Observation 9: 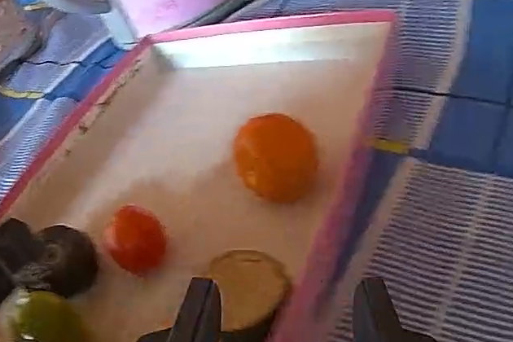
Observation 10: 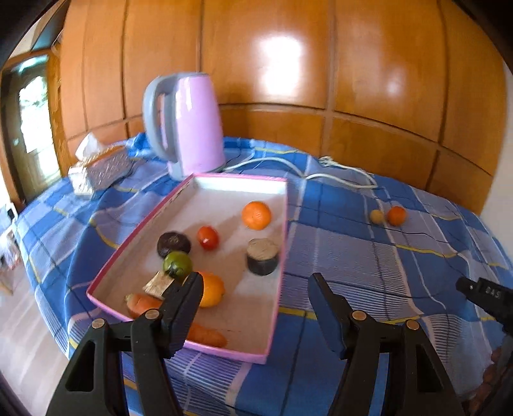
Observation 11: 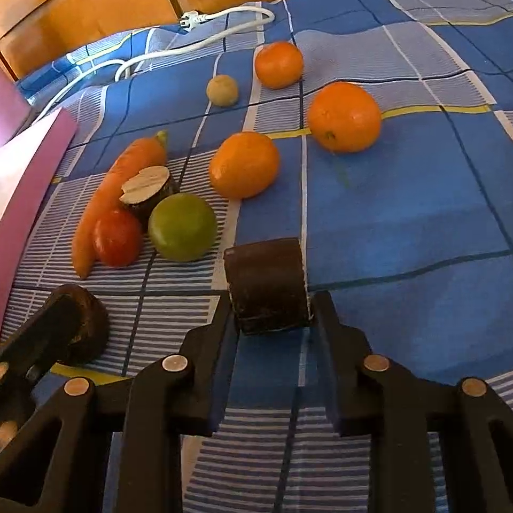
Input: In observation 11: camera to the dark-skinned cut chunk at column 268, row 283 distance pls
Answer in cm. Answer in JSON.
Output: {"result_cm": 10.8}
